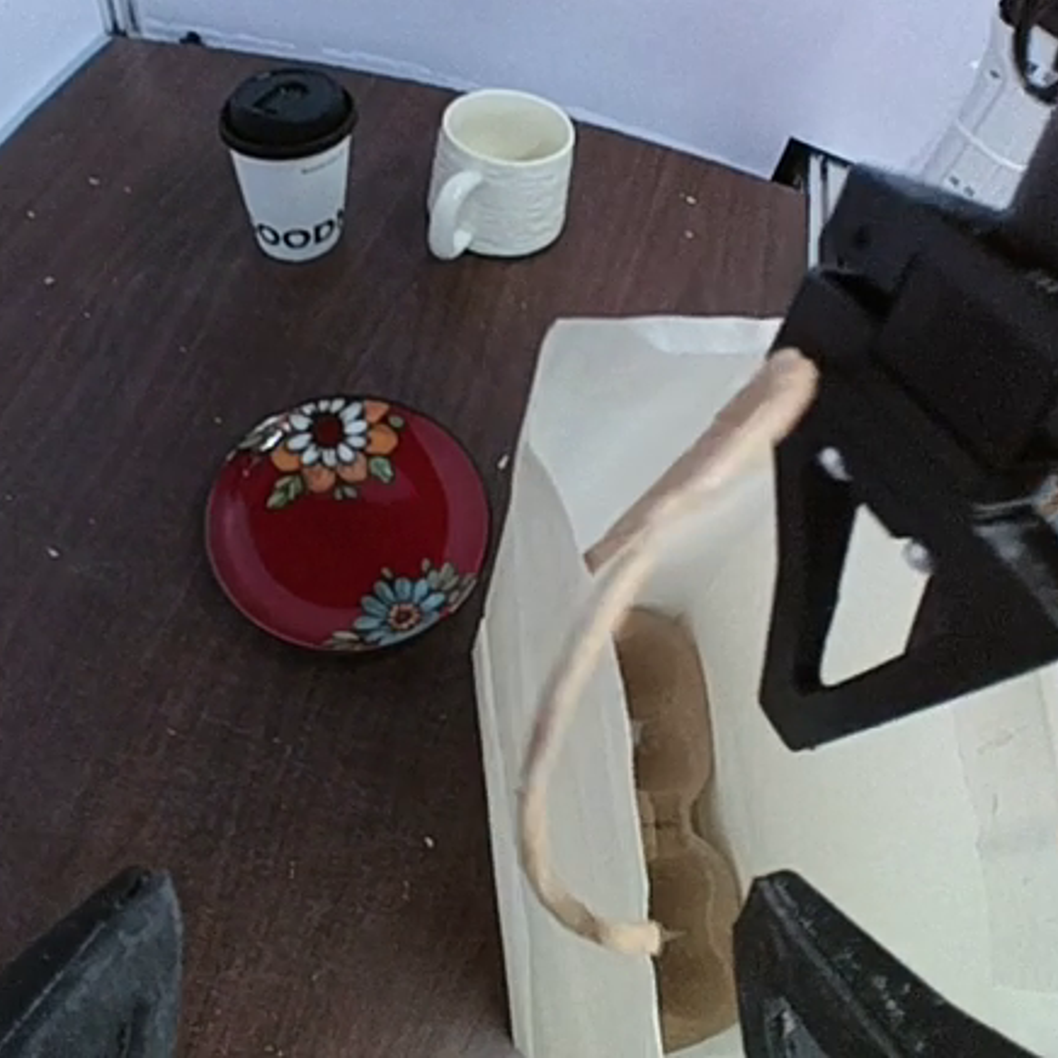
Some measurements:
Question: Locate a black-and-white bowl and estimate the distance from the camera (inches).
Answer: I can't see the black-and-white bowl here.

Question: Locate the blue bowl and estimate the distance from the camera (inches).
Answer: I can't find the blue bowl in this picture.

